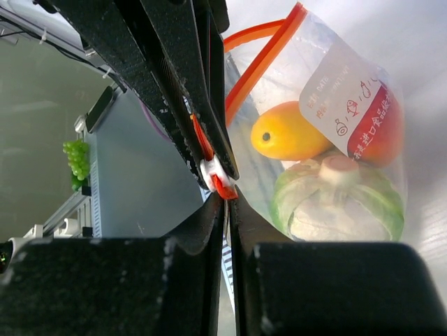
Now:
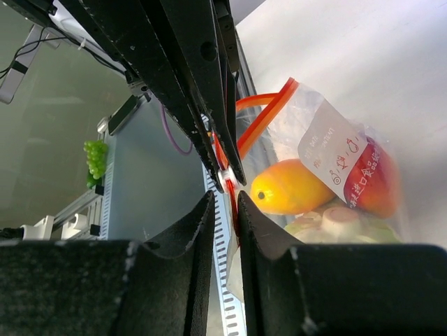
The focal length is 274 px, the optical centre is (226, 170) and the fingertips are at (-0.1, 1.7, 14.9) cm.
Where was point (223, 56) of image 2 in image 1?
[205, 8]
